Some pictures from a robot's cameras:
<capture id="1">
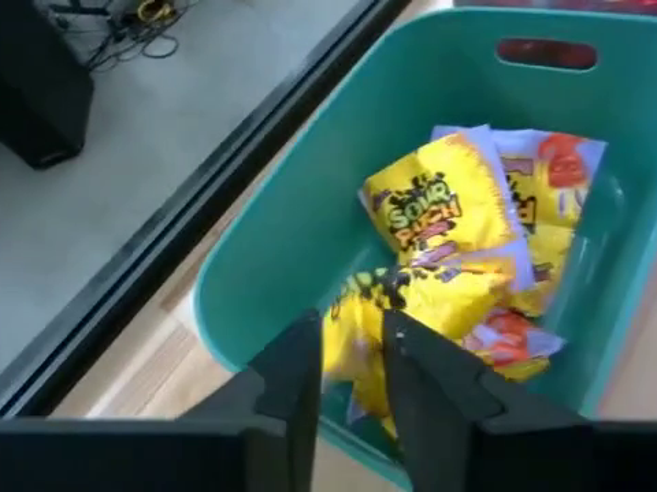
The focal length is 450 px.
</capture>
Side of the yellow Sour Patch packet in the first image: right.
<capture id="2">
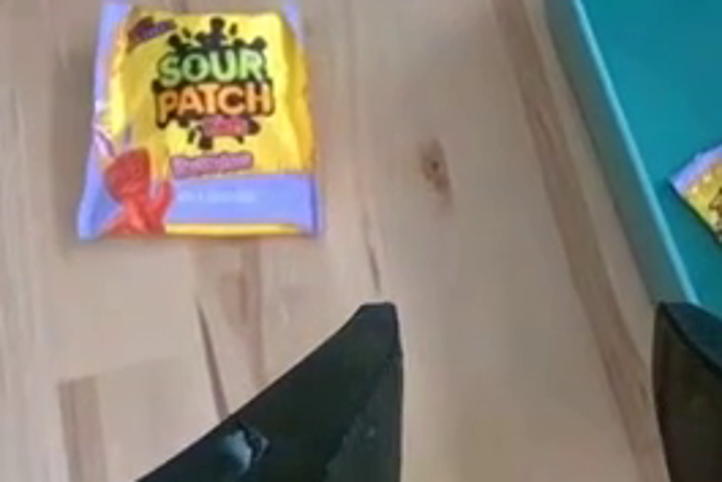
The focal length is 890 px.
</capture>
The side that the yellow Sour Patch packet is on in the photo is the left.
